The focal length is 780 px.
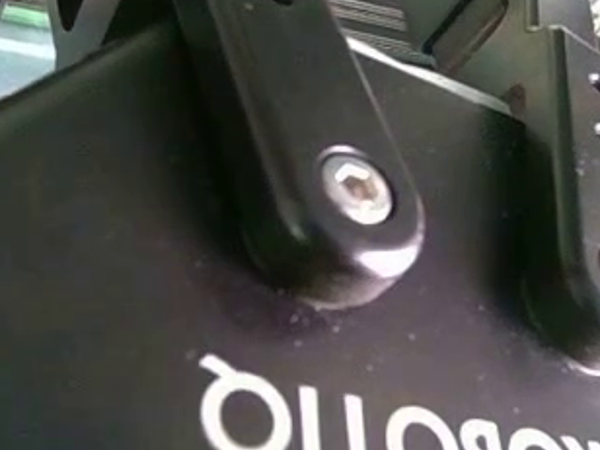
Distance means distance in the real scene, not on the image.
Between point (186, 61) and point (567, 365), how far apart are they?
0.054 meters

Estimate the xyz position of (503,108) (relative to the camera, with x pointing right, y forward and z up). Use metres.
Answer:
(0.031, 0.117, 0.018)

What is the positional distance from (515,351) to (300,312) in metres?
0.025

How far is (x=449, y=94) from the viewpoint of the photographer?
0.347ft

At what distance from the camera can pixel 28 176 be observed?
6.9 cm

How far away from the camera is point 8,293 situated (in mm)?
62

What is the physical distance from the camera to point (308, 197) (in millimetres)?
70

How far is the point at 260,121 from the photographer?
7.4 centimetres

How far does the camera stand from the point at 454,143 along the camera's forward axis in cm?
9.9

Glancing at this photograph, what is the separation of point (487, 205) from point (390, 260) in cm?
2.8

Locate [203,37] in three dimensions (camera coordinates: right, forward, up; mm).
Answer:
(-10, 83, 20)

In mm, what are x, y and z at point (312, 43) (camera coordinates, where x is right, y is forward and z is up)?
(1, 84, 20)

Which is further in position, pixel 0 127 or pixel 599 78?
pixel 599 78

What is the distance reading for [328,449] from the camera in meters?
0.066

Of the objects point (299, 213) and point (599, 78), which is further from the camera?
point (599, 78)

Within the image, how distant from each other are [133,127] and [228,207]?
13 millimetres

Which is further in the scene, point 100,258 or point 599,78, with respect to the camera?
point 599,78

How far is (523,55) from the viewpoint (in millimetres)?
124

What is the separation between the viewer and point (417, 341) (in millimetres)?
77

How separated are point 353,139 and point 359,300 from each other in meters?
0.016
